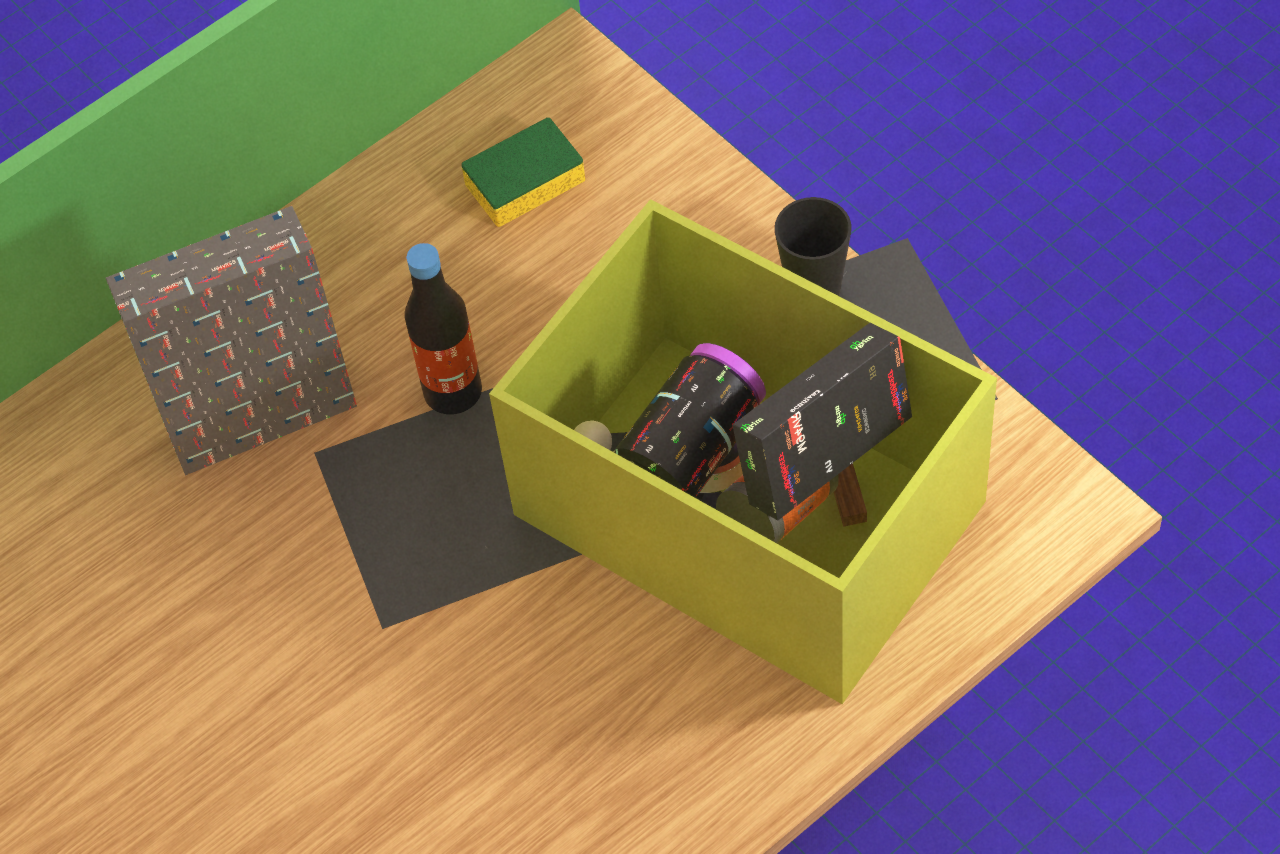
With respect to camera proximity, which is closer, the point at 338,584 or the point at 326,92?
the point at 338,584

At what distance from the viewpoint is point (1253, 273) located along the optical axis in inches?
136.42

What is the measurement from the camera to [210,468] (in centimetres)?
267.5

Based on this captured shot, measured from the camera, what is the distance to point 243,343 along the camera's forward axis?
2541mm

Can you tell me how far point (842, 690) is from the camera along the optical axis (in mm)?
2468

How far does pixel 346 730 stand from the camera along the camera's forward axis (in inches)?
98.86

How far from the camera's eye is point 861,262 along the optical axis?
275.8 cm

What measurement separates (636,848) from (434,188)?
0.79 metres

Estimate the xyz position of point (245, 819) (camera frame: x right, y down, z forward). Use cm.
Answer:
(-36.4, 36.2, 246.9)

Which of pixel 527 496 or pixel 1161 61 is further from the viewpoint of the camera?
pixel 1161 61

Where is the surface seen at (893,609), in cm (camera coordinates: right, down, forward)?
(23.6, 17.0, 248.8)

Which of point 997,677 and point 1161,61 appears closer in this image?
point 997,677

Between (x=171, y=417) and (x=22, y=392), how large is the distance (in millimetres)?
237

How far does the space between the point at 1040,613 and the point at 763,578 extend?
309mm

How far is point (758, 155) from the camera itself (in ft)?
11.87

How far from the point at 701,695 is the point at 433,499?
13.53 inches

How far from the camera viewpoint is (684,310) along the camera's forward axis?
104.36 inches
